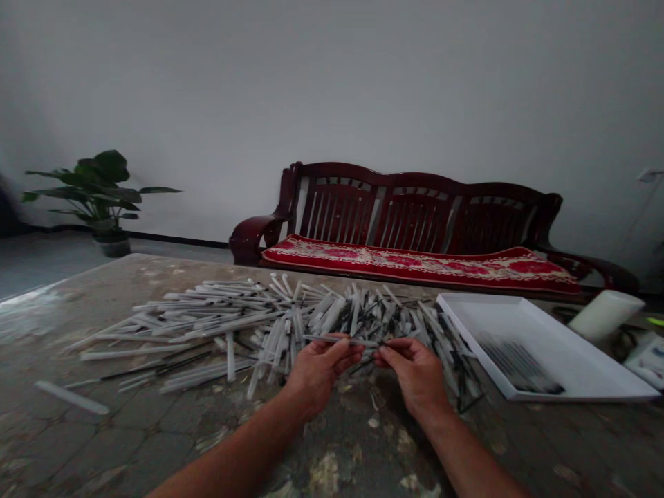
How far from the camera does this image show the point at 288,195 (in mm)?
1399

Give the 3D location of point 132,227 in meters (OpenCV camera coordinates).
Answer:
(-1.318, -0.195, 1.542)

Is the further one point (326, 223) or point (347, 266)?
point (326, 223)

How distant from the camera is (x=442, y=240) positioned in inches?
56.79

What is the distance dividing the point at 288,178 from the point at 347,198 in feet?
1.298

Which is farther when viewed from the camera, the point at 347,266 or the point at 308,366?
the point at 347,266

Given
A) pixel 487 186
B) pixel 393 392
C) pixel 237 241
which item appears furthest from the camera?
pixel 487 186

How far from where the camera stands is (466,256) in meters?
1.424

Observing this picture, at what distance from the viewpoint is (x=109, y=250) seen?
5.192 ft

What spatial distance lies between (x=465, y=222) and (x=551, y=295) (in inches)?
28.39

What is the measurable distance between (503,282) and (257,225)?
47.66 inches

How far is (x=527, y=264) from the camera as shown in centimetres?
120.8

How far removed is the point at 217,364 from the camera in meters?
0.376

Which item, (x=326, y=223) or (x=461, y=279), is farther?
(x=326, y=223)

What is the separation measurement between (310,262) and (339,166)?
2.732ft

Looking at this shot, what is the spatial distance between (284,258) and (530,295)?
113.2 centimetres

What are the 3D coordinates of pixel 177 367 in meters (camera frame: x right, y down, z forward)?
(-0.242, 0.248, 0.367)

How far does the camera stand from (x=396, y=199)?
1.375 metres

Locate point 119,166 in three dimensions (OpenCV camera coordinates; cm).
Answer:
(-126.9, -65.9, 139.1)

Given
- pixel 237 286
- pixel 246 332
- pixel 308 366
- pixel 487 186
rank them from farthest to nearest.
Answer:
pixel 487 186, pixel 237 286, pixel 246 332, pixel 308 366

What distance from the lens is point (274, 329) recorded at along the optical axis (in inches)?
17.21

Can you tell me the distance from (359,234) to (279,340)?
3.651ft

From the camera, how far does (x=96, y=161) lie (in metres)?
1.368
